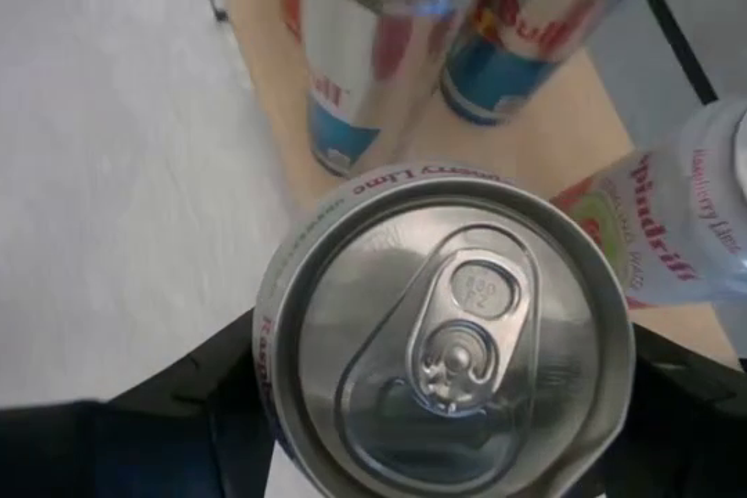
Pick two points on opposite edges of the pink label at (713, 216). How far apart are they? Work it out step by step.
Actual size ~ 3.1 cm
Endpoints: (692, 158), (726, 249)
Size in the image = sqrt((726 - 692)**2 + (249 - 158)**2) = 97 px
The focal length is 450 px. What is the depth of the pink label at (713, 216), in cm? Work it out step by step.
Distance from the camera = focal length * actual size / size in the image = 450 * 3.1 / 97 = 14.4 cm
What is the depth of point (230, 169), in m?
0.380
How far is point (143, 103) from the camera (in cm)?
38.1
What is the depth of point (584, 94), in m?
0.275
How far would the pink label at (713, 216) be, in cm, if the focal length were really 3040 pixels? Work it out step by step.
Distance from the camera = focal length * actual size / size in the image = 3040 * 3.1 / 97 = 97.2 cm
